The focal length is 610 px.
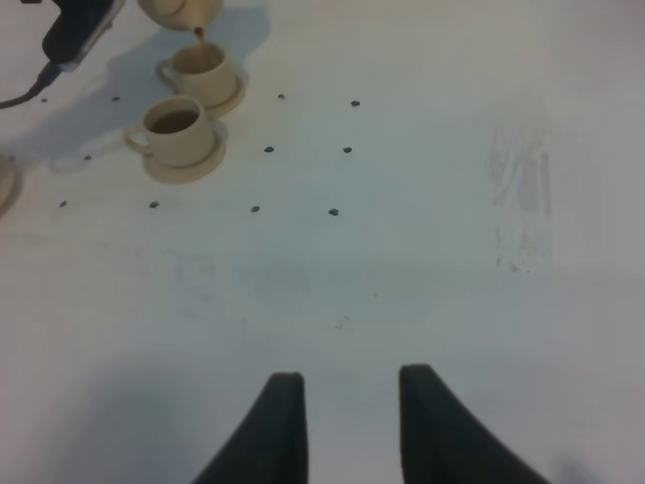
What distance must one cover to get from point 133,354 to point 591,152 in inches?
15.06

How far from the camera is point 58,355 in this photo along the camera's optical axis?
427 millimetres

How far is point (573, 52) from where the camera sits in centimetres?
57.7

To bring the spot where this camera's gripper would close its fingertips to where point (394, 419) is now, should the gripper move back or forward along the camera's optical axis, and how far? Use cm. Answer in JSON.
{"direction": "forward", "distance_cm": 24.4}

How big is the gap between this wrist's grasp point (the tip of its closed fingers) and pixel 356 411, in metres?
0.262

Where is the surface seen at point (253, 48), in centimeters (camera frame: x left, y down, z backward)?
(7.1, -21.0, -65.1)

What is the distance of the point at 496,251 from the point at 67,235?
0.341 m

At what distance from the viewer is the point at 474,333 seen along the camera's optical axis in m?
0.397

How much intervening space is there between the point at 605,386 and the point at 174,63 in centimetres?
53.9

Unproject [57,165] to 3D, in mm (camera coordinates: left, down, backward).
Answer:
(241, -74, -562)

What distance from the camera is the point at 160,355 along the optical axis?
1.367ft

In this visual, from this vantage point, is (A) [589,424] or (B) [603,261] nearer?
(A) [589,424]

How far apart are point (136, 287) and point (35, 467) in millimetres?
384

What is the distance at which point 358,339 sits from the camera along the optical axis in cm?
40.5

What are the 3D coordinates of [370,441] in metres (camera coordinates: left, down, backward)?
(-0.029, 0.115, -0.359)

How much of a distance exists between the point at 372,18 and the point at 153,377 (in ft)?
1.475

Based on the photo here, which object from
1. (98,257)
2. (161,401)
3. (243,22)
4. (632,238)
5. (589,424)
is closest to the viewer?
(589,424)

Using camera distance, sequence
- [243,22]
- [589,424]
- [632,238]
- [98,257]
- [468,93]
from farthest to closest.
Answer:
[243,22] > [468,93] > [98,257] > [632,238] > [589,424]

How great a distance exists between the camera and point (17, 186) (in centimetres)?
55.0

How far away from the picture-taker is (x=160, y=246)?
482 millimetres

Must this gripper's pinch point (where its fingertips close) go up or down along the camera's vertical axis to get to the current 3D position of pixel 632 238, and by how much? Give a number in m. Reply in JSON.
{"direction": "up", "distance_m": 0.036}

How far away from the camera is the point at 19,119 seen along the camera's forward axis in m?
0.616

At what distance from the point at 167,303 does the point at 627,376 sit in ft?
1.005

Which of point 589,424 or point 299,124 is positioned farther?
point 299,124

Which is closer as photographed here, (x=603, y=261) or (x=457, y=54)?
(x=603, y=261)

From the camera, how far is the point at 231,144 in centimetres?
55.4

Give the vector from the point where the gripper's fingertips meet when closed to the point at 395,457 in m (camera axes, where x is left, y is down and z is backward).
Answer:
(-0.038, 0.090, -0.230)
